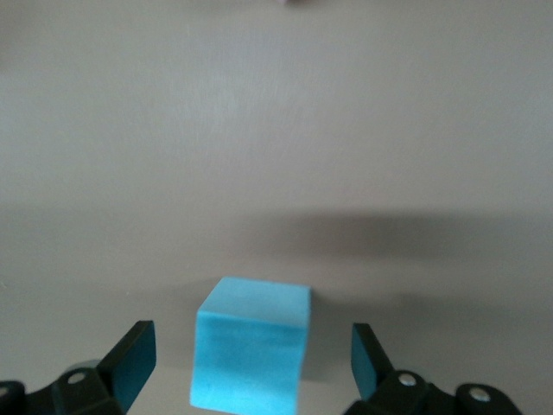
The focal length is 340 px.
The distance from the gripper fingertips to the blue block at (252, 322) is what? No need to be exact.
approximately 2 cm
